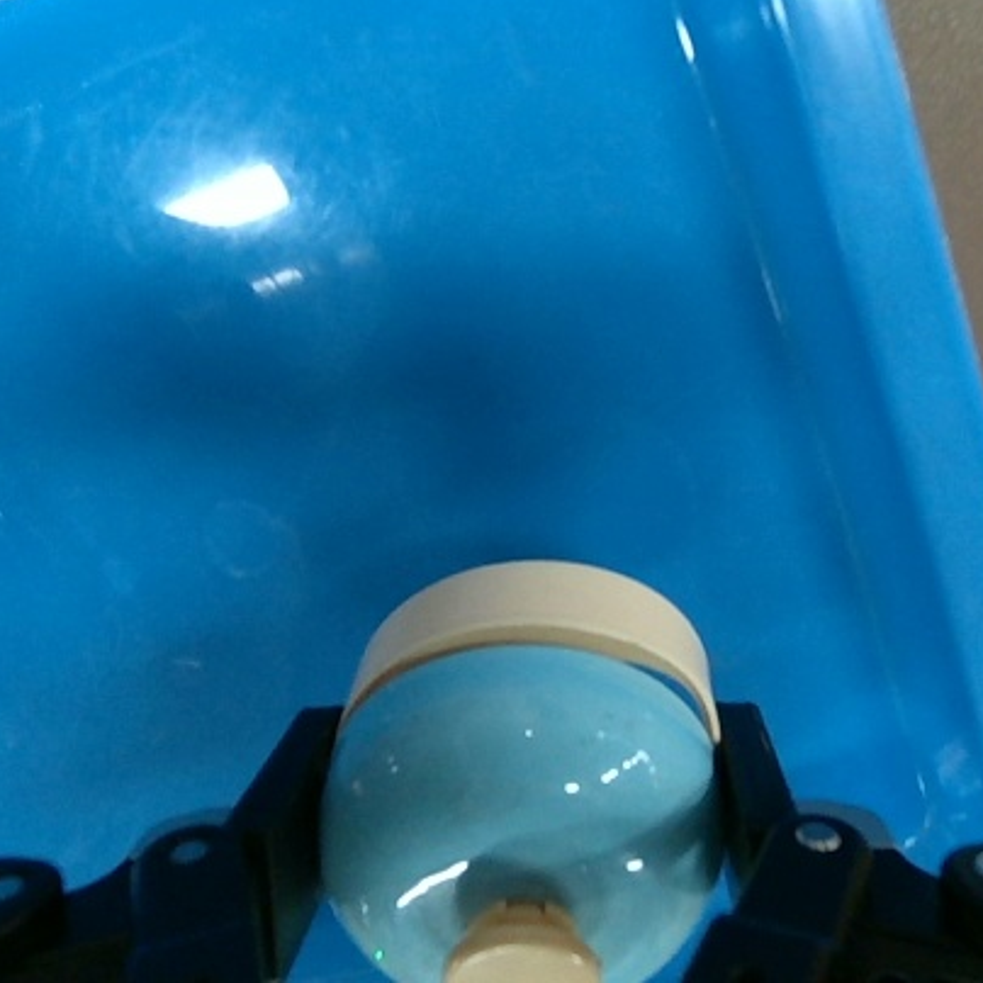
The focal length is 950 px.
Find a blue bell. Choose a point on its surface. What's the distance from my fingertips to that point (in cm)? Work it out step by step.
Where the fingertips would meet: pixel (527, 745), depth ≈ 16.4 cm
Blue bell: pixel (524, 789), depth ≈ 11.1 cm
Forward = object depth − fingertip depth = 11.1 − 16.4 = -5.3 cm
Right of the fingertips ≈ 0.3 cm
Down from the fingertips ≈ -1.4 cm
Distance = √(forward² + right² + down²) = √((-5.3)² + 0.3² + (-1.4)²) = 5.5 cm
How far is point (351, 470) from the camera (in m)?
0.181
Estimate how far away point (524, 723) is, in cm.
11.4
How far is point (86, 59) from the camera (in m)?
0.166
